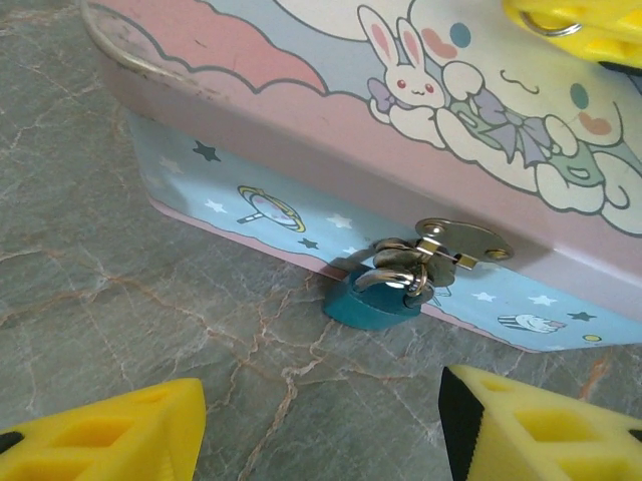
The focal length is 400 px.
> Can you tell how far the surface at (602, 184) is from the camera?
3.4 in
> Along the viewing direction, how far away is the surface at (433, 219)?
3.2 in
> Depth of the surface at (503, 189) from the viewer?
3.1 in
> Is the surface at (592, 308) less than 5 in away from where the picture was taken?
yes
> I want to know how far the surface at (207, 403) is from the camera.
4.7 in
